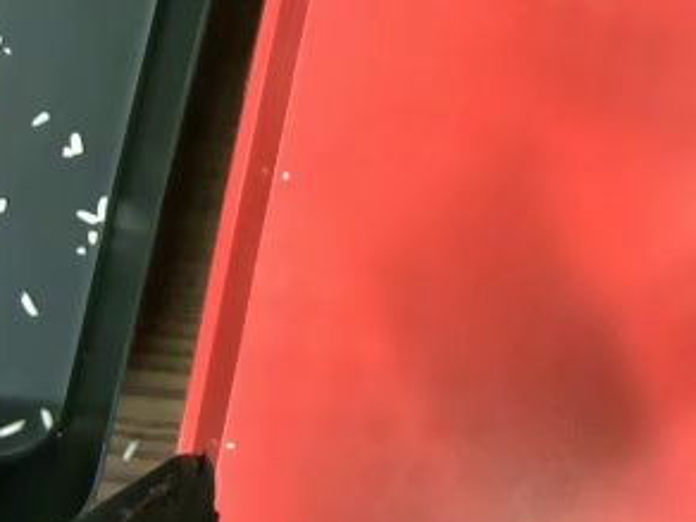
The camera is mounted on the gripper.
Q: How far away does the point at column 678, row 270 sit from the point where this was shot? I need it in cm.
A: 27.1 centimetres
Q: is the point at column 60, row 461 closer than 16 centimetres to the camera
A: no
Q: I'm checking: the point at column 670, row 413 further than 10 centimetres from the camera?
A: yes
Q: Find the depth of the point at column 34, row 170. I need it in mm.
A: 213 millimetres
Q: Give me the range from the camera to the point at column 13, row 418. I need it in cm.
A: 22.6 centimetres
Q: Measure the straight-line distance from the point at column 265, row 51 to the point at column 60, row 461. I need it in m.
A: 0.117 metres
